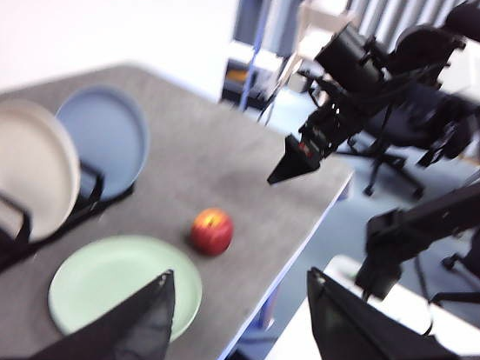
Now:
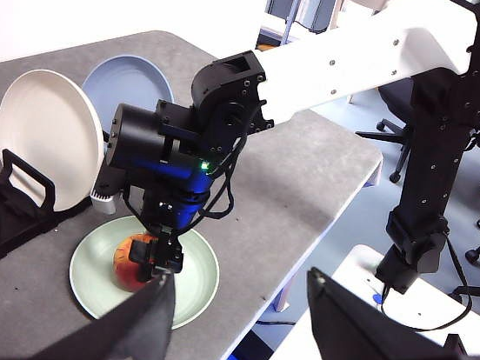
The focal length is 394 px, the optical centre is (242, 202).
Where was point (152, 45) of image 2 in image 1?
[123, 77]
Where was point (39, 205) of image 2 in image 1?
[14, 236]
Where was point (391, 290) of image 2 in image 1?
[371, 296]
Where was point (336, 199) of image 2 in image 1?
[312, 213]
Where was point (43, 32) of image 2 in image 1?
[15, 66]
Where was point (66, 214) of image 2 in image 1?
[44, 241]
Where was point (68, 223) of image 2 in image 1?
[46, 250]
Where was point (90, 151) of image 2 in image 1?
[66, 177]
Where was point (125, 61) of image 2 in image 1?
[97, 91]
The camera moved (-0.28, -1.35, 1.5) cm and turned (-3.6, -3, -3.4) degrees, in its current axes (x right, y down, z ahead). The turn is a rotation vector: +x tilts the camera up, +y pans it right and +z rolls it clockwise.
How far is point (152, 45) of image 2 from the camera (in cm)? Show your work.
Same point in image 1: (123, 77)
Lens distortion: small
Without the rotation = (123, 77) rotated by (3.6, 3, 3.4) degrees = (151, 45)
Disparity in x = 151 - 152 = -1 px, too small to triangulate
Depth ≈ 112.2 cm
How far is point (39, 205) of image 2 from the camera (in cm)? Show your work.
Same point in image 1: (14, 236)
Lens distortion: small
Without the rotation = (14, 236) rotated by (3.6, 3, 3.4) degrees = (40, 198)
Disparity in y = 198 - 205 = -7 px, too small to triangulate
Depth ≈ 58.7 cm
